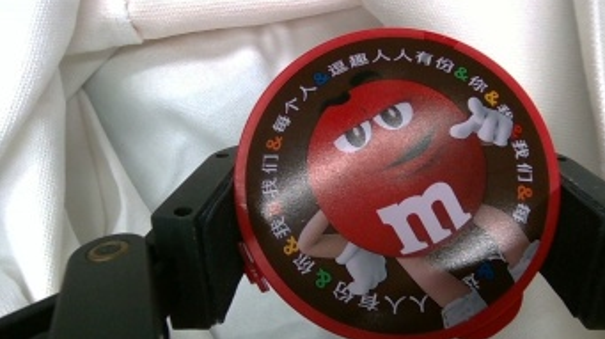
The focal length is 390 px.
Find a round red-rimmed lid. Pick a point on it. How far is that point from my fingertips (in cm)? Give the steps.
Where the fingertips would meet: pixel (396, 179), depth: about 11.2 cm
Round red-rimmed lid: pixel (396, 181), depth: about 8.2 cm
Forward = object depth - fingertip depth = 8.2 - 11.2 = -3.0 cm
Right of the fingertips: about -0.3 cm
Down from the fingertips: about 0.0 cm
Straight-line distance = sqrt(forward^2 + right^2 + down^2) = sqrt((-3.0)^2 + (-0.3)^2 + 0.0^2) = 3.0 cm
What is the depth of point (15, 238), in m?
0.117
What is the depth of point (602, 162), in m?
0.099
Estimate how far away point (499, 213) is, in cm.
8.1
